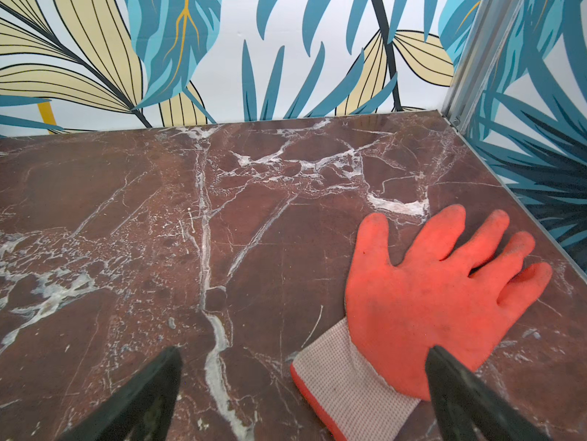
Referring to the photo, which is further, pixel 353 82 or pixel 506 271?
pixel 353 82

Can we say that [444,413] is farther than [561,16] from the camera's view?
No

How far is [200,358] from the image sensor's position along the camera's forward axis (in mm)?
183

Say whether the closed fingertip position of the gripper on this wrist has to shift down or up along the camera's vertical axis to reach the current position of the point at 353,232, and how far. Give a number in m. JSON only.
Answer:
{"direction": "up", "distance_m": 0.038}

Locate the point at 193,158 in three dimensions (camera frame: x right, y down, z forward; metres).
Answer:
(-0.135, -0.079, 0.340)

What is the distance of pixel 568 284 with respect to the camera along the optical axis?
0.654 ft

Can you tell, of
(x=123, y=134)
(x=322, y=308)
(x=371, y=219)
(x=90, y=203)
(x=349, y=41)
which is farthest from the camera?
(x=123, y=134)

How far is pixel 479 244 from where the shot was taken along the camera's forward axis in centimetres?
20.9

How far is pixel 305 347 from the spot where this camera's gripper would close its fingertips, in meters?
0.10

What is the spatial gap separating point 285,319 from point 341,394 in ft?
0.20

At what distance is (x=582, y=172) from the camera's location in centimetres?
25.1

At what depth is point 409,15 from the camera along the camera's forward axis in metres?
0.34

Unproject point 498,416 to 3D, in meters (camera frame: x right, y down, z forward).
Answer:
(0.052, 0.046, 0.061)

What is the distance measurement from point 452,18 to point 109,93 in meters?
0.53

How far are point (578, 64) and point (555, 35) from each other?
0.151 feet

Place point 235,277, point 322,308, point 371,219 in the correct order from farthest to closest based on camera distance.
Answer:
point 371,219, point 235,277, point 322,308

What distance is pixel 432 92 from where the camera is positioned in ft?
1.35

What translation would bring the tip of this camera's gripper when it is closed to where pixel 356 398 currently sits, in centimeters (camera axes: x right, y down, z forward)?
(3.6, 5.4, 5.9)

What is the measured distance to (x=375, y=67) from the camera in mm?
385

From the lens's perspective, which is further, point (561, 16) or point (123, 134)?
point (123, 134)

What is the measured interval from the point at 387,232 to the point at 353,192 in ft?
0.23

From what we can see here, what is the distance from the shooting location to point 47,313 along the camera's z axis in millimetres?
212

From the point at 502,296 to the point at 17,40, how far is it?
63.1cm

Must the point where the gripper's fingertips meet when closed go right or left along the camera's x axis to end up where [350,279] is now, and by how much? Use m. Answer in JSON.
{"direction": "right", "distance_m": 0.044}

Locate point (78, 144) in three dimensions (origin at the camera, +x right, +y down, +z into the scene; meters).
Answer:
(-0.320, -0.105, 0.378)

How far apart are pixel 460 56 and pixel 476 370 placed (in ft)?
1.37

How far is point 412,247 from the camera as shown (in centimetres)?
22.5
